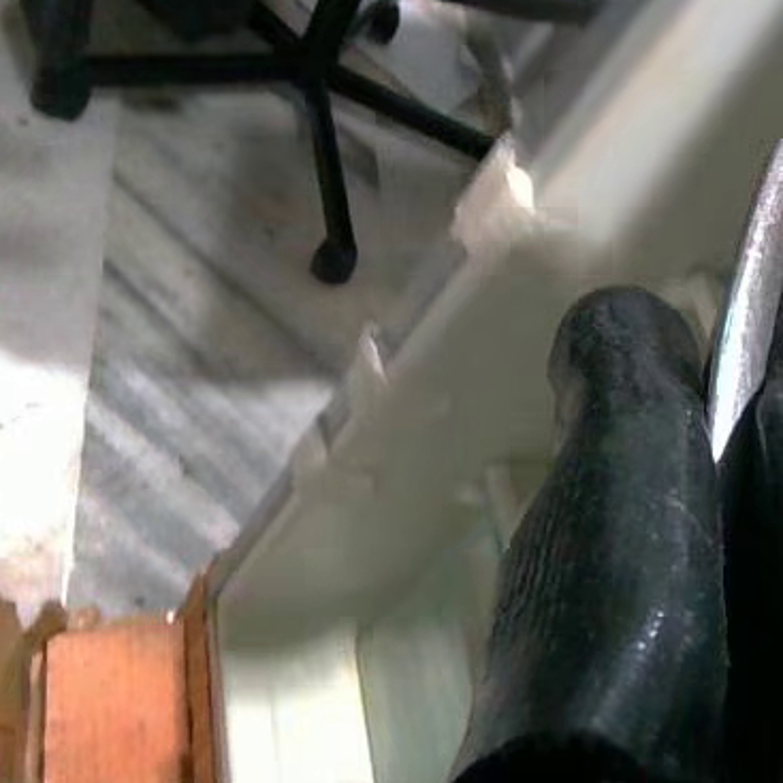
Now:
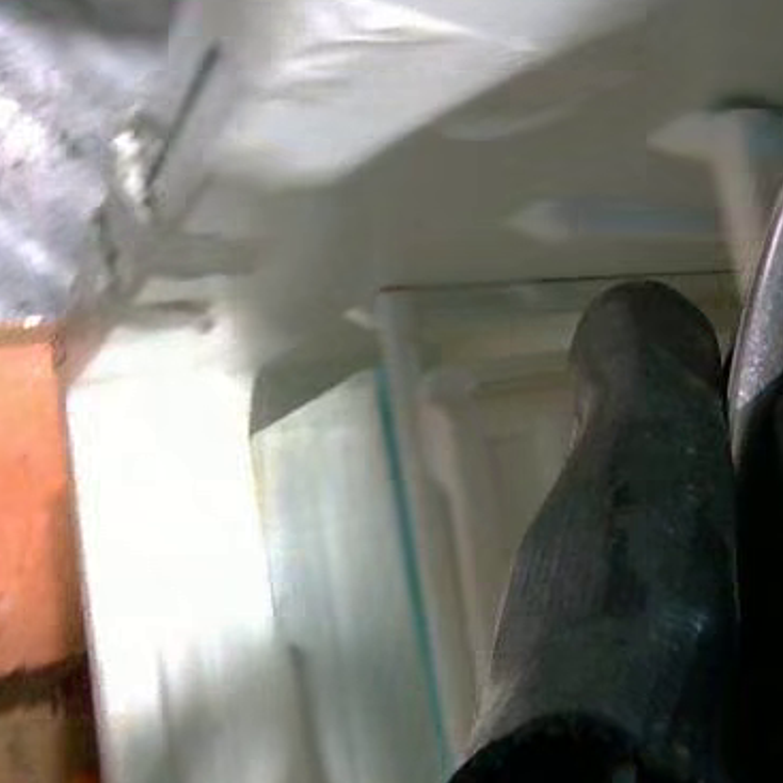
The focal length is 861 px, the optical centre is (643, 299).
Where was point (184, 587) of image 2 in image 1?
[302, 781]
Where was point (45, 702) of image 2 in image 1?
out of view
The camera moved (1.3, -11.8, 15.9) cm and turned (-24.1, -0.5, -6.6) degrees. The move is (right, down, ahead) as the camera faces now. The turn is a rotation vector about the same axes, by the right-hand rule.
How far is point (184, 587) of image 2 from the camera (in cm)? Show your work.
Same point in image 1: (302, 781)
Lens distortion: small
Without the rotation = (302, 781) rotated by (24.1, 0.5, 6.6) degrees = (322, 341)
Disparity in y = 341 - 587 = -246 px
Pixels from centre = 341 - 299 = 42 px
Depth = (focal length * move down - pixels from centre * move ahead) / disparity = (861 * (-11.8) - 42 * 15.9) / (-246) = (-10159.8 - 667.8) / (-246) = -10827.6 / (-246) = 44.0 cm
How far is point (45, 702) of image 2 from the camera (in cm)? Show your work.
Same point in image 1: out of view, so can't triangulate
Depth by eye: about 56.1 cm
